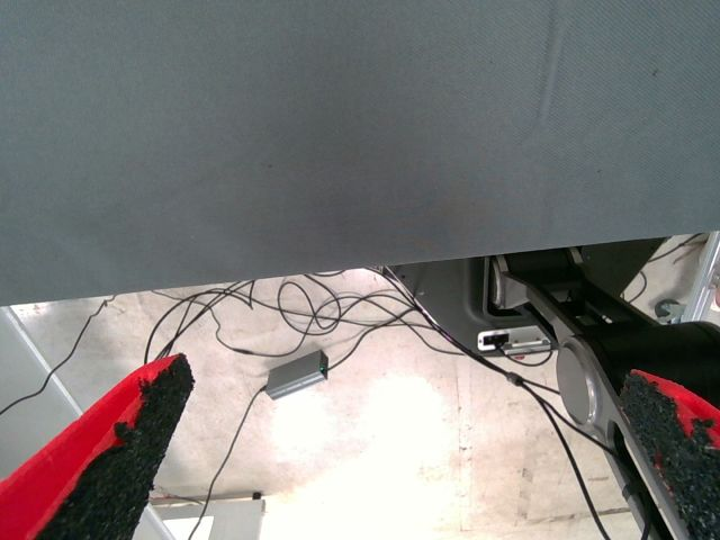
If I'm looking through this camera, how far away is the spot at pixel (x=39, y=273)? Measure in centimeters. Approximately 23.5 cm.
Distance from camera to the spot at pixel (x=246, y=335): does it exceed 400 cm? Nope.
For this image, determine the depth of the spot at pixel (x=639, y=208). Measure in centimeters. Approximately 22.5 cm.
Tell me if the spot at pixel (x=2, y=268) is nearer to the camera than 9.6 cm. Nope.
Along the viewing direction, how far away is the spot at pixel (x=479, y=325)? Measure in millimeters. Approximately 1017 mm.
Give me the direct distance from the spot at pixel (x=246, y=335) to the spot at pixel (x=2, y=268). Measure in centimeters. Approximately 128.8 cm.
